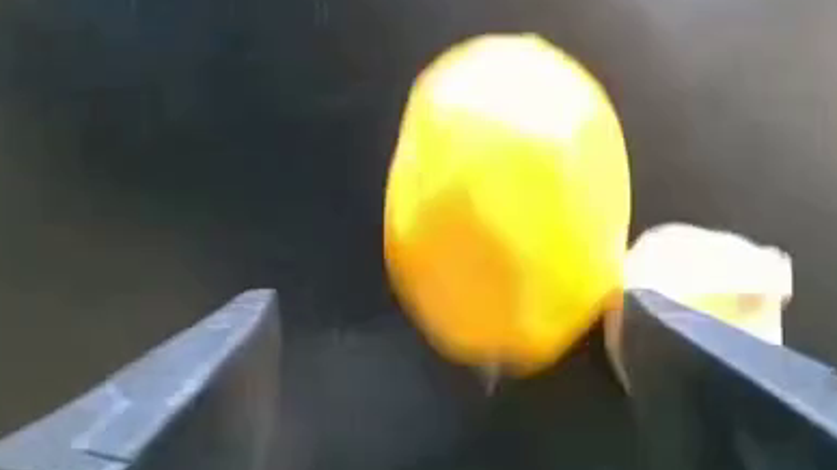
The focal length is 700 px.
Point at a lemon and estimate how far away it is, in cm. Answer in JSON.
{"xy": [508, 199], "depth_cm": 11.4}
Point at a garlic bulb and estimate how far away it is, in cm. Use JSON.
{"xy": [706, 279], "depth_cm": 13.5}
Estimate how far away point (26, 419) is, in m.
0.147
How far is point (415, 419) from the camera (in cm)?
14.7
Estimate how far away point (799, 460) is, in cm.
6.7
